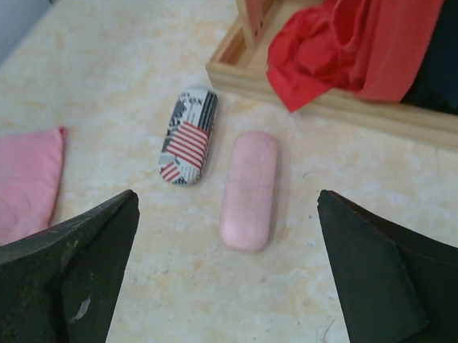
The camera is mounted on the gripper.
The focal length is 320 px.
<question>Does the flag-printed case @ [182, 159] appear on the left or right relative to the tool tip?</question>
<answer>For the flag-printed case @ [182, 159], it's left.</answer>
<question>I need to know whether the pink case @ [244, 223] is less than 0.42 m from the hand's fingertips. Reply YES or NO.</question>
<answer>YES.</answer>
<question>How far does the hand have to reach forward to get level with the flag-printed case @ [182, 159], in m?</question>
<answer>About 0.184 m along the axis.</answer>
